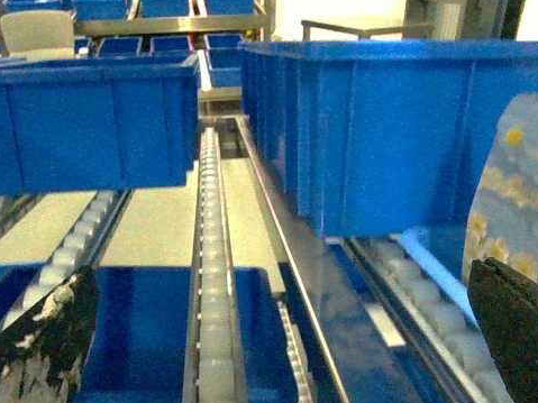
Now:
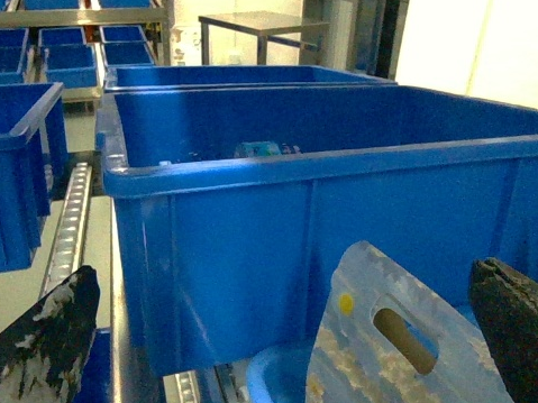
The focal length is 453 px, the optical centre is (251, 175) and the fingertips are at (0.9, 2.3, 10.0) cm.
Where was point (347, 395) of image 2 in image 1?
[514, 215]
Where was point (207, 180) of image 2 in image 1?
[383, 52]
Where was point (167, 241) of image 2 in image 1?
[345, 105]
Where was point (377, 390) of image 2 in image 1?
out of view
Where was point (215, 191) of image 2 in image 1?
[389, 63]
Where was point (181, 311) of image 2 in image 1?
[350, 174]
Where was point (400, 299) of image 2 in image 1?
out of view
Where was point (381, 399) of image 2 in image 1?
out of view
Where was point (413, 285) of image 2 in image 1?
out of view
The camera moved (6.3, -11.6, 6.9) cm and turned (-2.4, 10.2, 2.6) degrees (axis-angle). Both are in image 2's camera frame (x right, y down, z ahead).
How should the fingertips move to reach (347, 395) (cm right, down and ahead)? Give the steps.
Match in image 1: (514, 215)
Lens distortion: small
With the camera's turn undone = (514, 215) rotated by (2.4, -10.2, -2.6) degrees = (416, 184)
Parallax in y = 184 - 395 = -211 px
Pixels from centre = 184 - 175 = 9 px
Depth = (focal length * move down - pixels from centre * move ahead) / parallax = (453 * (-11.6) - 9 * 6.9) / (-211) = (-5254.8 - 62.1) / (-211) = -5316.9 / (-211) = 25.2 cm
Right of the camera ≈ 5.4 cm
Down from the camera ≈ 12.5 cm
Offset = (right, down, depth) - fingertips = (5.4, 12.5, 25.2) - (0.9, 2.3, 10.0) = (4.5, 10.2, 15.2) cm
Would closing now pinch that exact spot? no
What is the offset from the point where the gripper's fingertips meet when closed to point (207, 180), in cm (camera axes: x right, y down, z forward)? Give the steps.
Match in image 1: (383, 52)
Lens distortion: small
With the camera's turn undone = (383, 52) rotated by (2.4, -10.2, -2.6) degrees = (294, 32)
Parallax in y = 32 - 180 = -148 px
Pixels from centre = 32 - 175 = -143 px
Depth = (focal length * move down - pixels from centre * move ahead) / parallax = (453 * (-11.6) - (-143) * 6.9) / (-148) = (-5254.8 - (-986.7)) / (-148) = -4268.1 / (-148) = 28.8 cm
Right of the camera = (x - centre x) * depth / focal length = (207 - 251) * 28.8 / 453 = -2.8 cm
Down from the camera = (y - centre y) * depth / focal length = (180 - 175) * 28.8 / 453 = 0.3 cm
Offset = (right, down, depth) - fingertips = (-2.8, 0.3, 28.8) - (0.9, 2.3, 10.0) = (-3.7, -2.0, 18.8) cm
Would closing now pinch that exact spot? no
